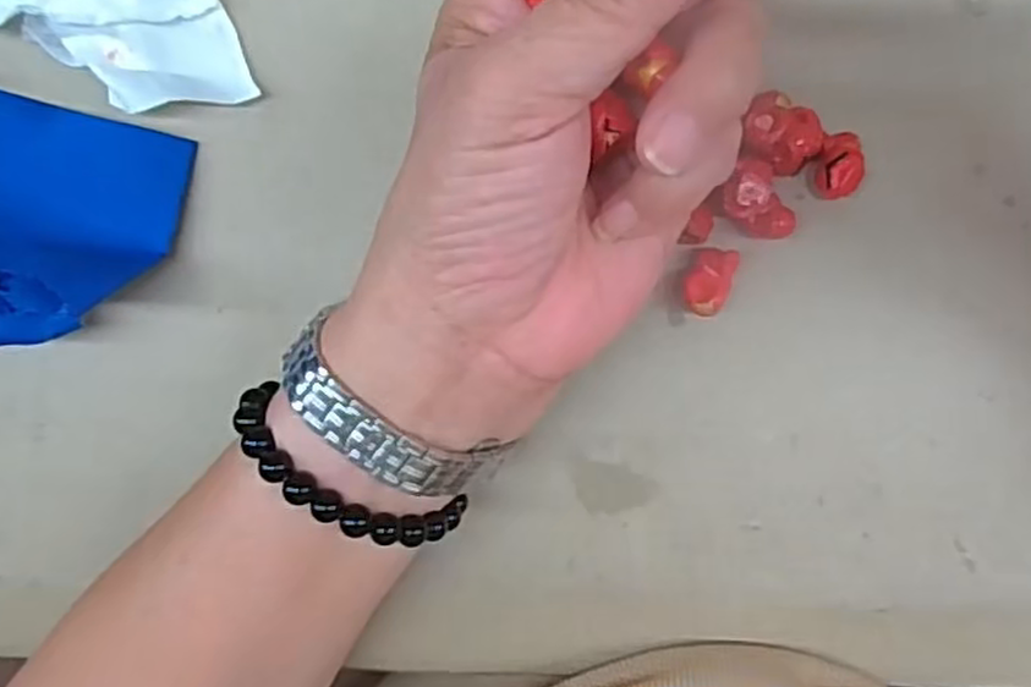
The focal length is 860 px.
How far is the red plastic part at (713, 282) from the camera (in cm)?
26.1
